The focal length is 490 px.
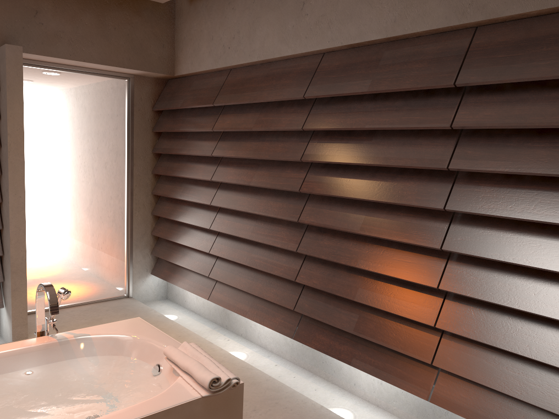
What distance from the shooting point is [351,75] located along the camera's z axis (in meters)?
2.72

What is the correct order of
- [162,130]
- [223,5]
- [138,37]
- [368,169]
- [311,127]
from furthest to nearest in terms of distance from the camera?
[162,130] > [138,37] > [223,5] > [311,127] > [368,169]

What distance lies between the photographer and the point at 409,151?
2445 millimetres

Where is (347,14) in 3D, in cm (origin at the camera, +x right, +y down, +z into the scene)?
(39, -110, 275)

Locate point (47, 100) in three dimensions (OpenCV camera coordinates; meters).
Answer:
(-1.83, -0.86, 3.85)

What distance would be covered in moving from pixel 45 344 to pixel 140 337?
40 cm

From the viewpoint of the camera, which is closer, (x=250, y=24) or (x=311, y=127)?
(x=311, y=127)

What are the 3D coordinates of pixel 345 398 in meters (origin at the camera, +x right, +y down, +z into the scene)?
(0.39, 1.13, 2.92)

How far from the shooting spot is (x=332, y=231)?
2927 mm

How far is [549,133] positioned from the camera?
2000mm

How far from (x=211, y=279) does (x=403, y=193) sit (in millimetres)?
1994

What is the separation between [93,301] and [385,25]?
3.30m

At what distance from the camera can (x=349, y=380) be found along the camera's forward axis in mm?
2998

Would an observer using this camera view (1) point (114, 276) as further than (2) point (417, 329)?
Yes

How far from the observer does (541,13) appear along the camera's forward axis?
6.70 feet

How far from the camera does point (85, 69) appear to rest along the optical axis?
398 centimetres

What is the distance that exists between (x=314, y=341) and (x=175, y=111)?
2401 millimetres

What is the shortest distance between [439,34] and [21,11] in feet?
9.27

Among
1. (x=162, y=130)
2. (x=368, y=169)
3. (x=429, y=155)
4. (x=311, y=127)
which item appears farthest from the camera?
(x=162, y=130)

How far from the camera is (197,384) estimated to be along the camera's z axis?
5.93ft

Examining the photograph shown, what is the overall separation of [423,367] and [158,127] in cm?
302

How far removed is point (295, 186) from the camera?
3.04 metres

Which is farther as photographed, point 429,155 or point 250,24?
point 250,24
